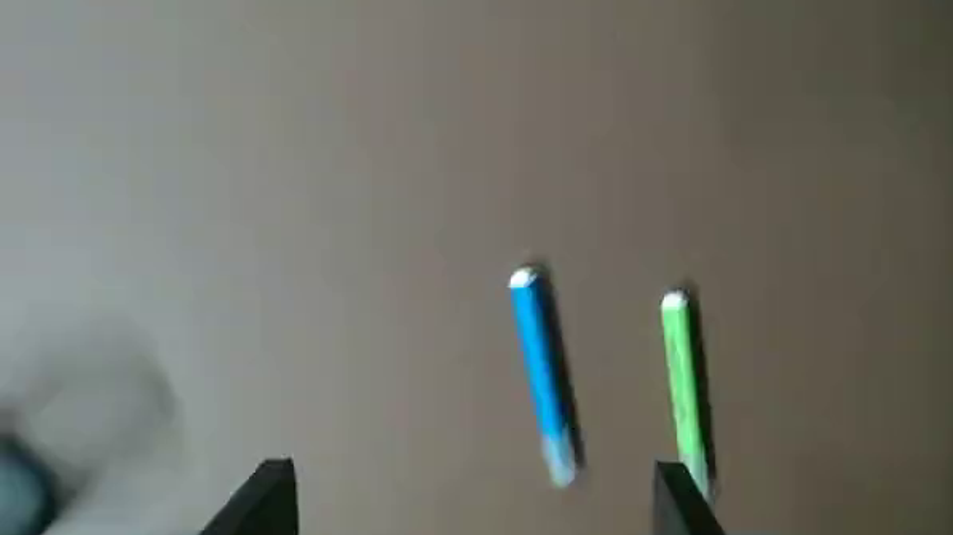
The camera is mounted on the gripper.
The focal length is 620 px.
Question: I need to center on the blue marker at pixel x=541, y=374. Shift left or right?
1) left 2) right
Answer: 2

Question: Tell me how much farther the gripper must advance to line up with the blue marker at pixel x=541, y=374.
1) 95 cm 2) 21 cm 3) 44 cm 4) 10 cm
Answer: 2

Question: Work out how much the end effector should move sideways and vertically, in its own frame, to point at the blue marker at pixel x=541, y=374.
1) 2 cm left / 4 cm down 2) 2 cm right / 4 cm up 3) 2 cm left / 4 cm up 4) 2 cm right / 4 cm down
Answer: 4

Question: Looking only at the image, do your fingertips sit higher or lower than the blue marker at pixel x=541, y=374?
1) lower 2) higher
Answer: 1

